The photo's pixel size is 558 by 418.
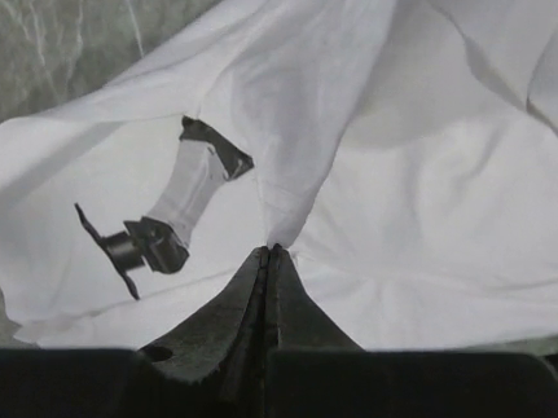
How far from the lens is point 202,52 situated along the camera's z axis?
13.05 inches

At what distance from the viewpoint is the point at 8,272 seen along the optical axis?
586 millimetres

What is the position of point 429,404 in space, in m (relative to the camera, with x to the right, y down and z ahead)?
(0.009, 0.012, 0.032)

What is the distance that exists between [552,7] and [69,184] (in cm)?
40.8

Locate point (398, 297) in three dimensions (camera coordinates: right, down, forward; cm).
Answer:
(8.8, 6.5, 37.6)

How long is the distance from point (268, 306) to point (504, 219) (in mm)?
260

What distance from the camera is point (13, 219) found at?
20.91 inches

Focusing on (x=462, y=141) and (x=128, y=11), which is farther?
(x=128, y=11)

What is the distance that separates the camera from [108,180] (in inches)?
17.71

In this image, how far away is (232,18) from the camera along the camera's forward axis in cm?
31.9

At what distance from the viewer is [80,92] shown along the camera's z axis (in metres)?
0.421

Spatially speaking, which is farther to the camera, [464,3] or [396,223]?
[396,223]

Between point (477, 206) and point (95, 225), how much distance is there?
13.46 inches

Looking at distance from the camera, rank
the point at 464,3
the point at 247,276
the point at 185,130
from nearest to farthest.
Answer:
the point at 247,276
the point at 464,3
the point at 185,130

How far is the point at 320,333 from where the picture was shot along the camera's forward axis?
8.4 cm

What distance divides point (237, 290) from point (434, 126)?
0.238m

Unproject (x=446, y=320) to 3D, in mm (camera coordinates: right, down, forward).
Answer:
(121, 81, 367)

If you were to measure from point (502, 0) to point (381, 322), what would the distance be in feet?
0.788

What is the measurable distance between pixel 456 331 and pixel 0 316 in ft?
1.810

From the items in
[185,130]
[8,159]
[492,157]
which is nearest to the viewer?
[492,157]

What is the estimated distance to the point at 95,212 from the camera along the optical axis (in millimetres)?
475

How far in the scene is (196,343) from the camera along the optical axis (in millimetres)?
79

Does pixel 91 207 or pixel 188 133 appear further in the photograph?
pixel 91 207
